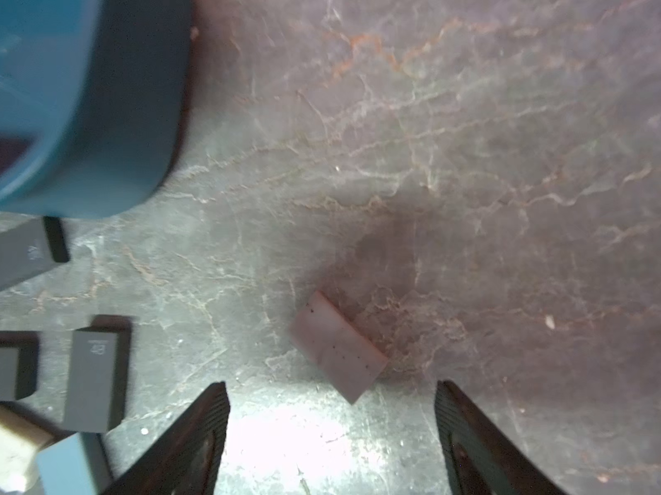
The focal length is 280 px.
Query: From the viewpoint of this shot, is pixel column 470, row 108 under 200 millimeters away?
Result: yes
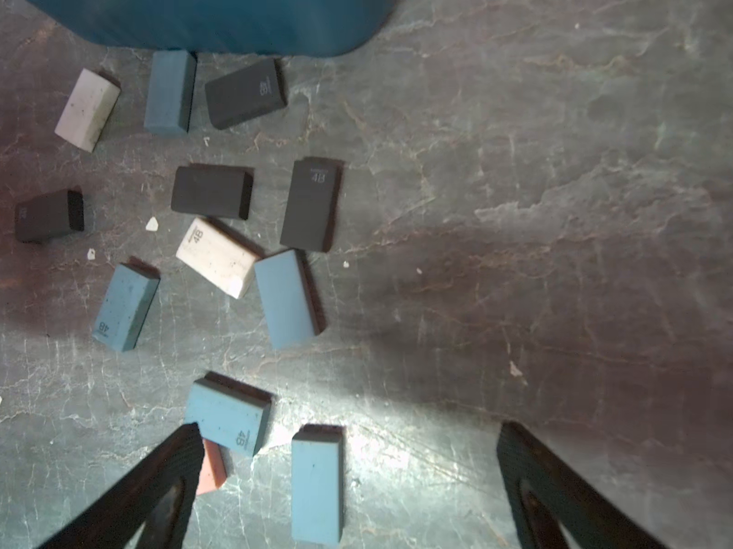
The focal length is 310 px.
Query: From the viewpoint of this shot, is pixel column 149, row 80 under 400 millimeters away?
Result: yes
